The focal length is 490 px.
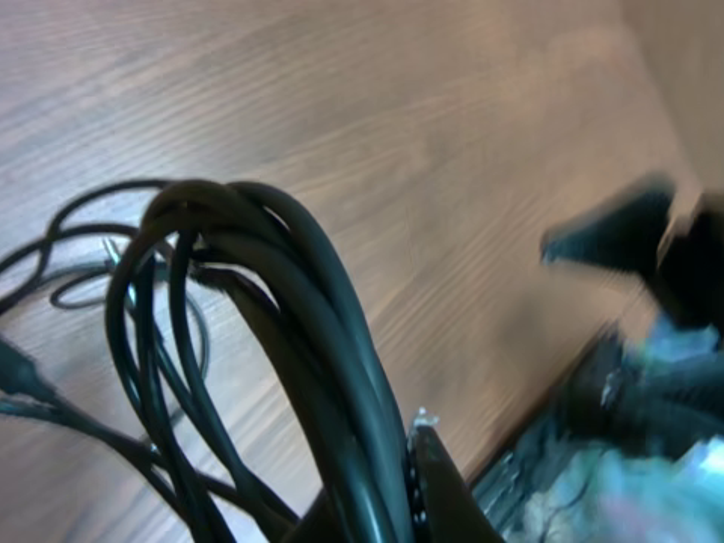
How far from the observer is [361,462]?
0.071m

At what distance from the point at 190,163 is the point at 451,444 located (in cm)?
35.8

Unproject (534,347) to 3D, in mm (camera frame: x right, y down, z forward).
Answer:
(205, 90, 565)

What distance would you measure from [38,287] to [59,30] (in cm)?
19.7

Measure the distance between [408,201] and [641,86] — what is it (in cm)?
54.7

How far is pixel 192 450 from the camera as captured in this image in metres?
0.380

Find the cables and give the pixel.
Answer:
(299, 287)

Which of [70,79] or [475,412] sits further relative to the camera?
[475,412]

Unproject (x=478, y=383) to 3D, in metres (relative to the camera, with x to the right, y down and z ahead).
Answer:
(0.126, 0.121, 0.518)

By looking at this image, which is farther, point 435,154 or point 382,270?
point 435,154

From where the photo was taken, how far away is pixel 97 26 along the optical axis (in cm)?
40.4

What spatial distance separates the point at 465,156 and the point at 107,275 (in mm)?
384

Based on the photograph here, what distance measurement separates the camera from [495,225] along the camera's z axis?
566 mm

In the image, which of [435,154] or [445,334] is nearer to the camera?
[445,334]

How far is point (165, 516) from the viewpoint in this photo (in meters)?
0.368

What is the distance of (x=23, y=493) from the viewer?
335 millimetres

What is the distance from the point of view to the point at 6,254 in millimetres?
353

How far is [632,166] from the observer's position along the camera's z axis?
2.369 ft
